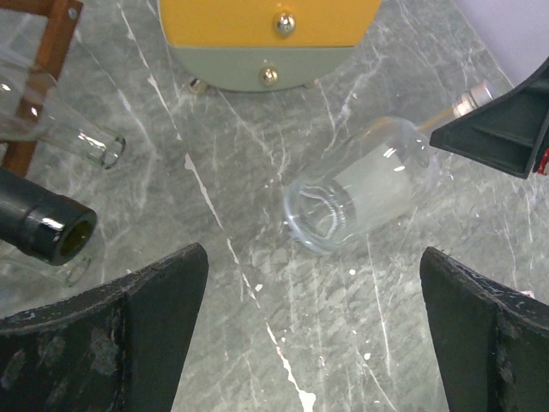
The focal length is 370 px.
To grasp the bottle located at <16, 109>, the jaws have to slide left.
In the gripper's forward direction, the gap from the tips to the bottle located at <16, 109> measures 13 centimetres.
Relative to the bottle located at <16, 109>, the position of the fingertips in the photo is lower.
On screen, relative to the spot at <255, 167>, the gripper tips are lower.
